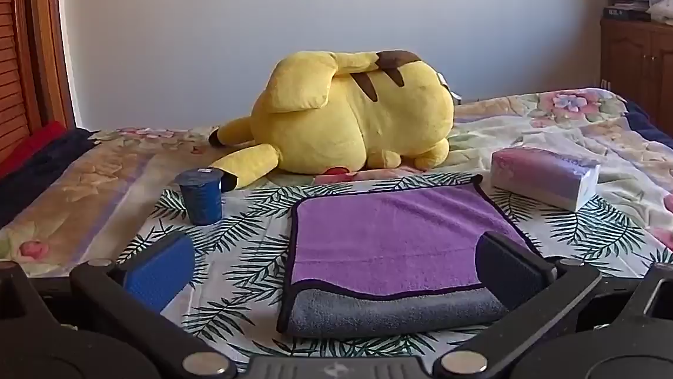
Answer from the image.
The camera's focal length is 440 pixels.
If a robot asked for the leftmost of the yellow plush toy @ [352, 115] and the dark blue cup @ [201, 197] picked the yellow plush toy @ [352, 115], did it make a mistake? Yes
If the image were mirrored left-to-right, which side would the tissue pack @ [546, 176] be on relative to the yellow plush toy @ [352, 115], left or right? Left
Which way, leftward or rightward in the camera's view, must the dark blue cup @ [201, 197] be slid to knock into the tissue pack @ [546, 176]? Rightward
